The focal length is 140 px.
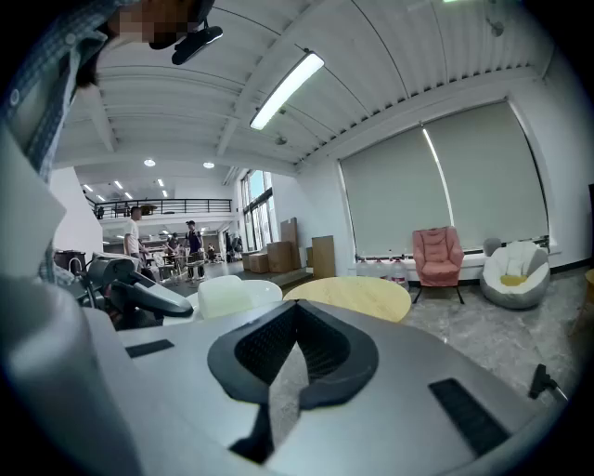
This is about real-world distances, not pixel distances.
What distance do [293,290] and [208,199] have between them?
21.208ft

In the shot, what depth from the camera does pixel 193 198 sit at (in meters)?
5.266

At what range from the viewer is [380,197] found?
7.023 ft

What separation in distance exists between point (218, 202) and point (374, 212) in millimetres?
6071

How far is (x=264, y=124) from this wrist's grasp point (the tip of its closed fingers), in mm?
2005

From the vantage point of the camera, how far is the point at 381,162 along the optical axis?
2.052 metres

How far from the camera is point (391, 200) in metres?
2.011

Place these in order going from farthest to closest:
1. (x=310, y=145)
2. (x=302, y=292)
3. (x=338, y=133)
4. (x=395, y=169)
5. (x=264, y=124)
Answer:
1. (x=310, y=145)
2. (x=338, y=133)
3. (x=395, y=169)
4. (x=264, y=124)
5. (x=302, y=292)

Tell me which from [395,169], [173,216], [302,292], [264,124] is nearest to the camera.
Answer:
[302,292]

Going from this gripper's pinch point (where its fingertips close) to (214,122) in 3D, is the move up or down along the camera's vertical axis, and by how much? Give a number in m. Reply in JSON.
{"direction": "up", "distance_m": 1.663}

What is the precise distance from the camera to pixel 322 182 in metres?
2.880

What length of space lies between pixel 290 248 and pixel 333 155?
226.1 centimetres

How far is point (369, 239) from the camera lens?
2345 mm

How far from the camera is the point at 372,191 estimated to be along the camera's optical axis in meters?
2.244

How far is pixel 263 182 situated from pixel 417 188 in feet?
15.588

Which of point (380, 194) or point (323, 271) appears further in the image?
point (323, 271)

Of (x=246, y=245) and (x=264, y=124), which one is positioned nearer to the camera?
(x=264, y=124)

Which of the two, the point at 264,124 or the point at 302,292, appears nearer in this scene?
the point at 302,292

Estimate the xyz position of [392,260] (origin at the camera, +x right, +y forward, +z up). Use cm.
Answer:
(146.1, 191.4, -41.6)

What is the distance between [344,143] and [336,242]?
1903mm

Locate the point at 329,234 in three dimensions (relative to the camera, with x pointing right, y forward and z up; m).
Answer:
(0.651, 2.855, -0.019)

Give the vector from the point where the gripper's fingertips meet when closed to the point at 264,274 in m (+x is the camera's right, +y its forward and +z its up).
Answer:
(-0.725, 2.952, -0.869)

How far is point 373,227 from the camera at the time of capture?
228.7 cm

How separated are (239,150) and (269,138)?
65.0 cm

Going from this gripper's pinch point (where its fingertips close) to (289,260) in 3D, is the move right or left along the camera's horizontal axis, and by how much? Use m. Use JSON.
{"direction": "left", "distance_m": 0.186}

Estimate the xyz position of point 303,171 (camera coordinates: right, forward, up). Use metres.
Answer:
(0.137, 3.283, 1.527)

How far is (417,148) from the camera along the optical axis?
1569mm
